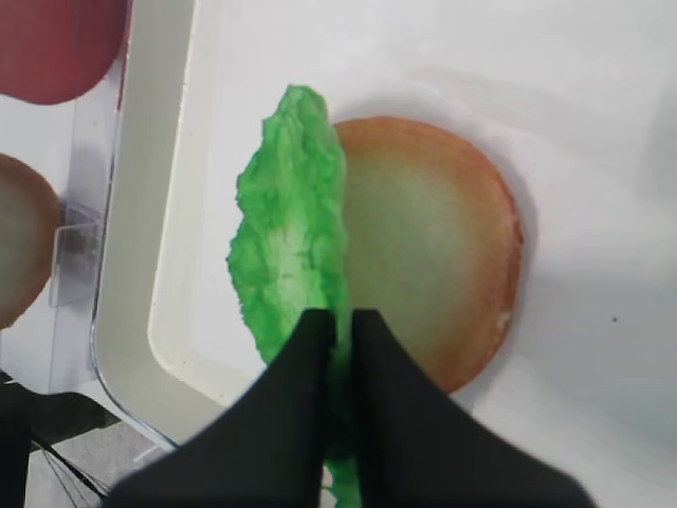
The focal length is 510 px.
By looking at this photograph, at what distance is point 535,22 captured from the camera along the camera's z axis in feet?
0.522

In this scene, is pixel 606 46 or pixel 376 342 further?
pixel 606 46

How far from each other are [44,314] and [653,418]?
0.991ft

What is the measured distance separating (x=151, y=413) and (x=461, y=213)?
16.9 cm

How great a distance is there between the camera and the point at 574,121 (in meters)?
0.158

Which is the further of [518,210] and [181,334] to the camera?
[181,334]

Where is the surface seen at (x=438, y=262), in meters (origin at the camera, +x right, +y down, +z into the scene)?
(0.030, 0.008, 0.158)

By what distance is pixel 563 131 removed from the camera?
0.160m

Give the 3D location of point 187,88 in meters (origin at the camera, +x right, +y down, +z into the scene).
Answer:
(-0.068, -0.066, 0.228)

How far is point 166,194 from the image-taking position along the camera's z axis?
0.241 meters

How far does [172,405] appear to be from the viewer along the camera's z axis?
240 mm

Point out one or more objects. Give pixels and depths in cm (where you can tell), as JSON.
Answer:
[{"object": "cream-white tray", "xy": [138, 266], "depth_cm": 24.4}, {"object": "bright green ruffled lettuce leaf", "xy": [291, 233]}]

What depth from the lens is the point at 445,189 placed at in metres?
0.158

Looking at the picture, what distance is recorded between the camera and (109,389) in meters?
0.240

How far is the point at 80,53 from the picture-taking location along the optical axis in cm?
21.3

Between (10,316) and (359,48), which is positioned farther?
(10,316)

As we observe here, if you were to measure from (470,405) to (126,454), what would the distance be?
1536 millimetres

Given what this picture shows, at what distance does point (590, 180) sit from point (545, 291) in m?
0.038
